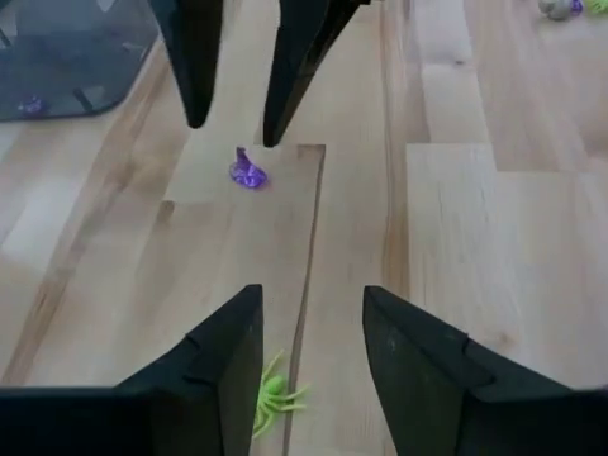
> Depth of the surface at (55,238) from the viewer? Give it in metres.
0.216
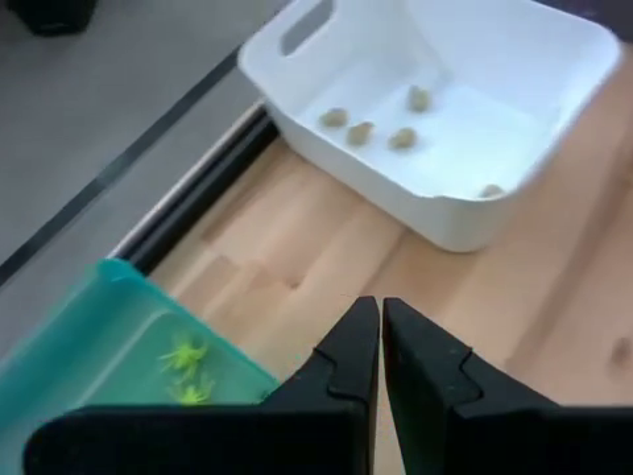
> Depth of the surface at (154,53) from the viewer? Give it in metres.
1.829
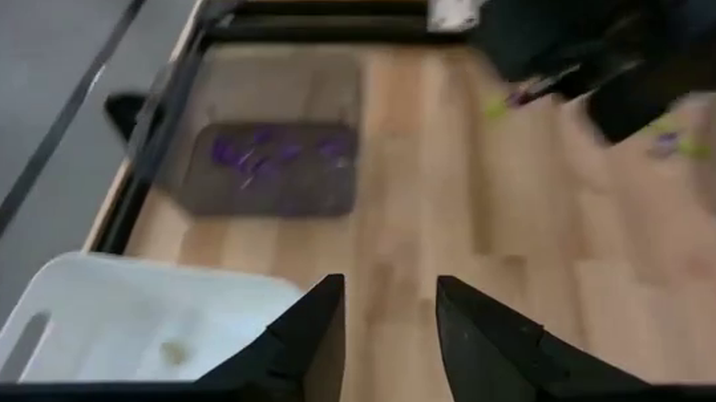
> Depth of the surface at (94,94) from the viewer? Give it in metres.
1.786
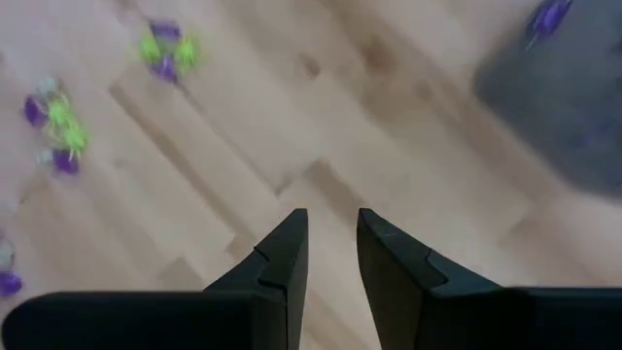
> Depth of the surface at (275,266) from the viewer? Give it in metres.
0.066
